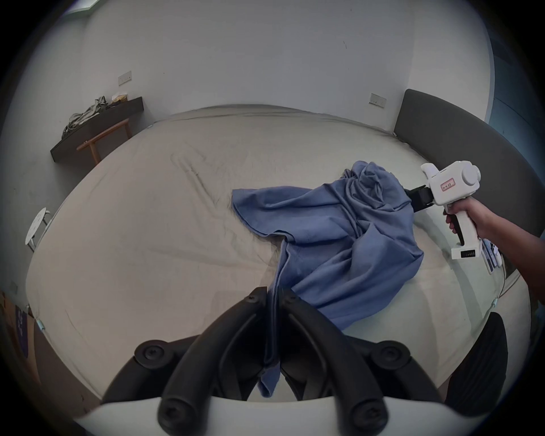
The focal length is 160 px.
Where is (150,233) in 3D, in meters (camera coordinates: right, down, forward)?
(-0.208, 0.025, 0.222)

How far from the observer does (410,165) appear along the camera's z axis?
0.572 metres

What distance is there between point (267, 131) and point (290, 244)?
1.786 feet

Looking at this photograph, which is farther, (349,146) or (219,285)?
(349,146)

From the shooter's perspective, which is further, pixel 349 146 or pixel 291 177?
pixel 349 146

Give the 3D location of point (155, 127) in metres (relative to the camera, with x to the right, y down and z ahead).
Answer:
(-0.727, -0.566, 0.720)

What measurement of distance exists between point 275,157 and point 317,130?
41.2cm

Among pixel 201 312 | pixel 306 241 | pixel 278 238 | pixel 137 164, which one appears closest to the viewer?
pixel 201 312

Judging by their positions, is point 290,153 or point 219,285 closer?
point 219,285

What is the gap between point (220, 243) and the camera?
224 mm

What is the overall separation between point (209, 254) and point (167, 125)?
3.113ft

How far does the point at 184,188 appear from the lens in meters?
0.307

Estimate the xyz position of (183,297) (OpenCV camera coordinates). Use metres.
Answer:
(-0.109, 0.097, 0.164)

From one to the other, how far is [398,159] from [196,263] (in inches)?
34.55

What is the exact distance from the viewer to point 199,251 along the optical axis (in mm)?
211

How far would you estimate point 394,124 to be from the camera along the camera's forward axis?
3.488 feet

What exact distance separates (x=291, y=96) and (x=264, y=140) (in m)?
0.823

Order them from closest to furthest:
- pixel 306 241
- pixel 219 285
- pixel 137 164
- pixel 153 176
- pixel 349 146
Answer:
pixel 219 285 < pixel 306 241 < pixel 153 176 < pixel 137 164 < pixel 349 146

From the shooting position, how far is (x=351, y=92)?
92.5 centimetres

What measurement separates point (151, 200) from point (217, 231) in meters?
0.183

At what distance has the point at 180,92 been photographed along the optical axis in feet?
2.860

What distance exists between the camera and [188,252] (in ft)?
0.681

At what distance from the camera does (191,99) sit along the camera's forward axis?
3.062ft
